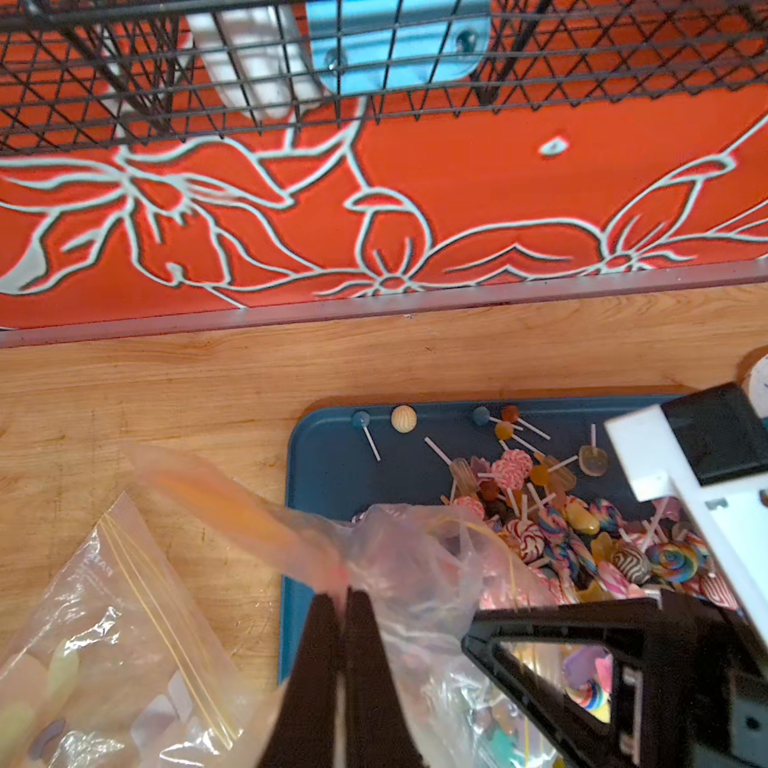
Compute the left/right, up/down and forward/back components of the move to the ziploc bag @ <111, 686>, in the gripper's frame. 156 mm to the left / 232 mm down / 113 mm forward.
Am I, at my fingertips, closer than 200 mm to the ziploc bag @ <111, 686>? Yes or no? No.
